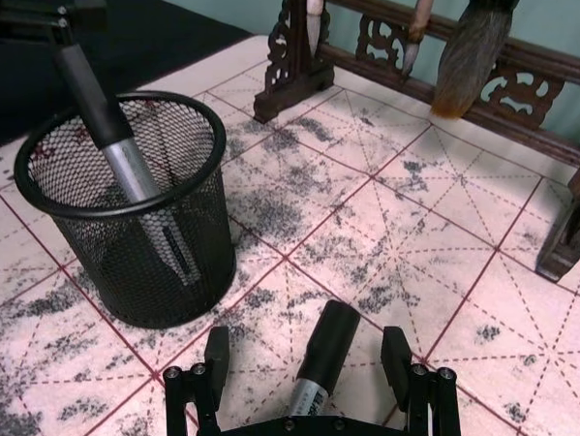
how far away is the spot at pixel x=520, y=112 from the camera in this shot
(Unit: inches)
9.6 inches from the camera.

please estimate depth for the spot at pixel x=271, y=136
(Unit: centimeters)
33.4 centimeters.

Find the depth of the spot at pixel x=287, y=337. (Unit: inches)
That's 8.3 inches.

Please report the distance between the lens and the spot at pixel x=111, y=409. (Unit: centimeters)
Close to 18.3 centimeters.

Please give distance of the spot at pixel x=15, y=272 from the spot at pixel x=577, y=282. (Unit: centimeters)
Close to 35.0 centimeters.

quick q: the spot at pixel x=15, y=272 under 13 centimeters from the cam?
nope

